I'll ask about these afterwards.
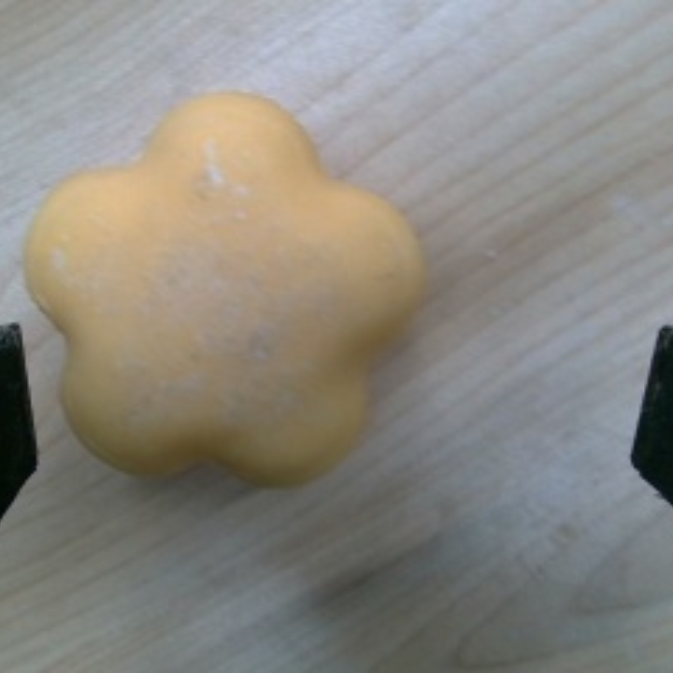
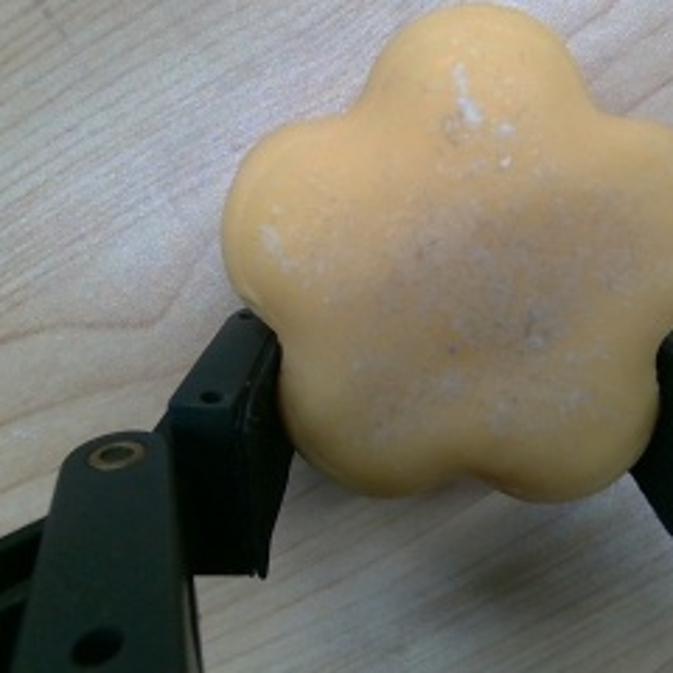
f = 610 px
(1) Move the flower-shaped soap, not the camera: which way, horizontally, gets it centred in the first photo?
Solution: Right
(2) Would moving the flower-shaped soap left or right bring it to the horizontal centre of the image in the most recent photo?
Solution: Left
